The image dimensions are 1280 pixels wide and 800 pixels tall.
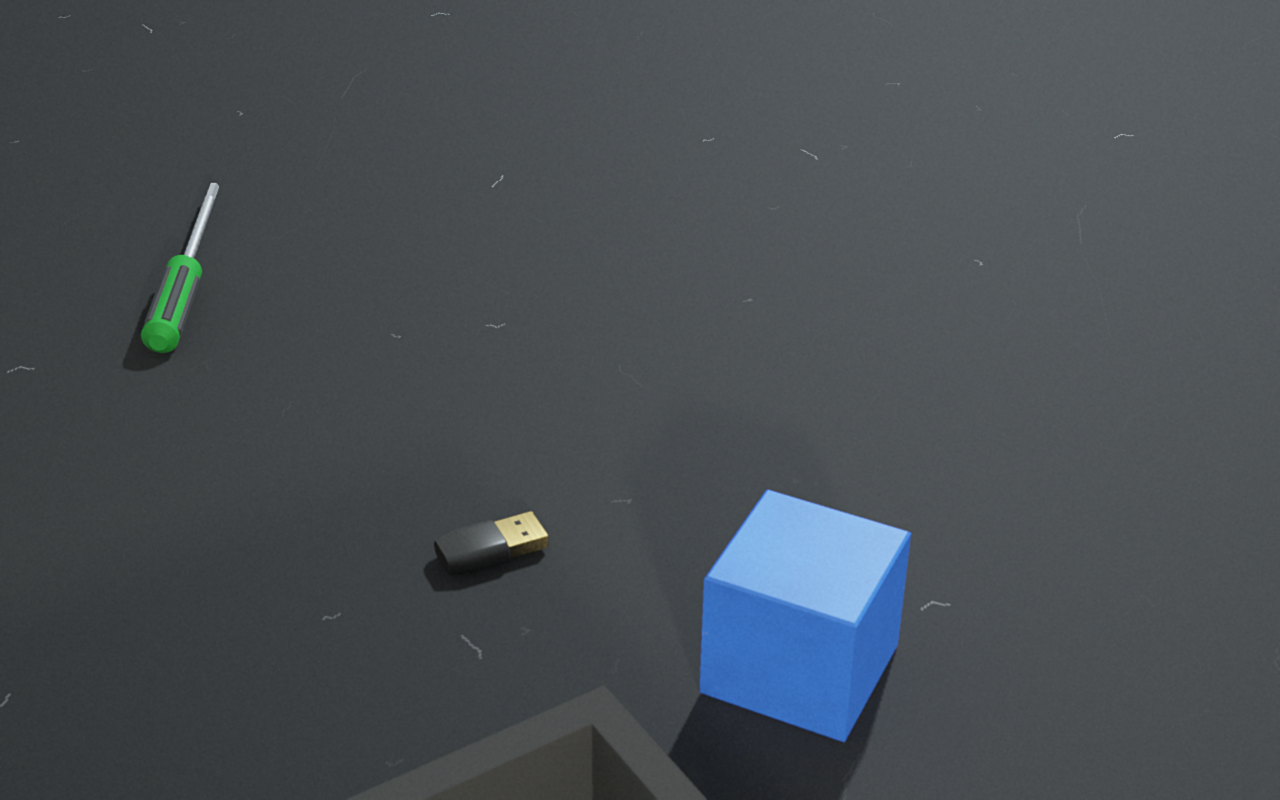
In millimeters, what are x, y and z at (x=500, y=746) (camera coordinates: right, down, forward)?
(-27, 67, 365)

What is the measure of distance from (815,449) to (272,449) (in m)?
0.163

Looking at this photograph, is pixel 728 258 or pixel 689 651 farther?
pixel 728 258

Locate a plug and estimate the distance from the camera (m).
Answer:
[489, 543], 0.520 m

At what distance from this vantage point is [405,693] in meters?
0.482

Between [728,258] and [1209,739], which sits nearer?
[1209,739]

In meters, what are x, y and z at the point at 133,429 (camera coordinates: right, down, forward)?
(-0.154, 0.009, 0.574)

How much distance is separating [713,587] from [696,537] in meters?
0.074

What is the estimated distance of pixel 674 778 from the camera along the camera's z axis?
358mm

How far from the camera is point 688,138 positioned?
0.733m

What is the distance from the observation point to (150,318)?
603 mm

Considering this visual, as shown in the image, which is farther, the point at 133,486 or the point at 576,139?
the point at 576,139

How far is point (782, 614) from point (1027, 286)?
0.766 ft

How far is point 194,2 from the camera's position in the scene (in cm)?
83.4

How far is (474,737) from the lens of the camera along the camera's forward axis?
470 mm

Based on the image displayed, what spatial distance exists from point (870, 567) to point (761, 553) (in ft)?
0.089

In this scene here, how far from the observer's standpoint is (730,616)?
464 mm

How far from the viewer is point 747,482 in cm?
55.6
